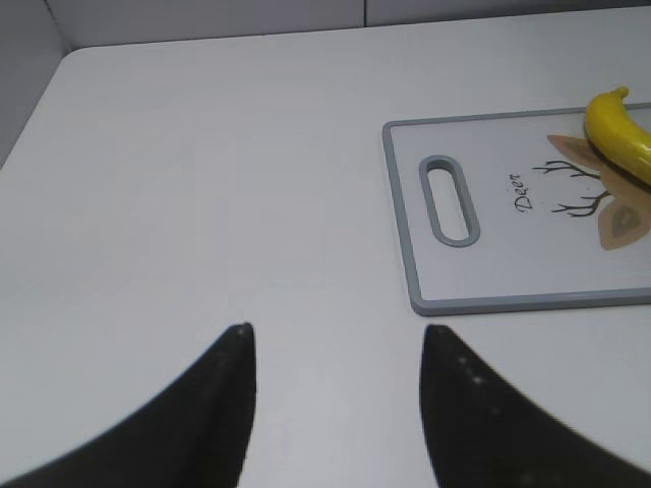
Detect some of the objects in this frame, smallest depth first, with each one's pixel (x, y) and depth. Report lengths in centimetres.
1. gray cutting board: [550, 225]; 42.1 cm
2. yellow banana: [608, 125]; 45.6 cm

